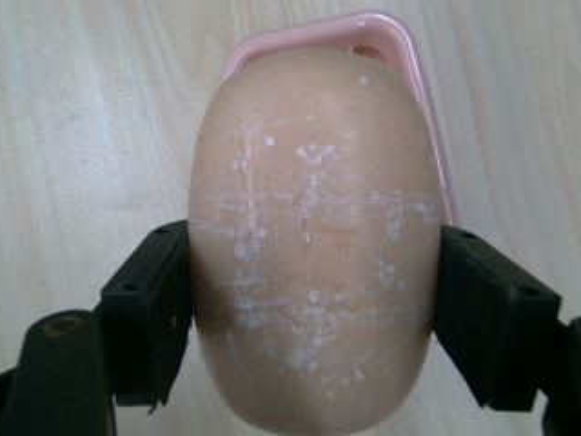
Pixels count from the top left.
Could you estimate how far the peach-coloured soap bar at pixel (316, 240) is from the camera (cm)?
7.5

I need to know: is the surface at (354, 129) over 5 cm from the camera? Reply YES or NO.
YES.

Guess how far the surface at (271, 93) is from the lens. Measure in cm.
7.9

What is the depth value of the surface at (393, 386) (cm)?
8.1

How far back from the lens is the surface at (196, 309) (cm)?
8.6

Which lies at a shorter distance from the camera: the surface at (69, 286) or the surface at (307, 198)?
surface at (307, 198)

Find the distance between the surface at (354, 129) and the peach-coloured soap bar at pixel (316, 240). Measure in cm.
2.2

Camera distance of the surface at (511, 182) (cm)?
20.3

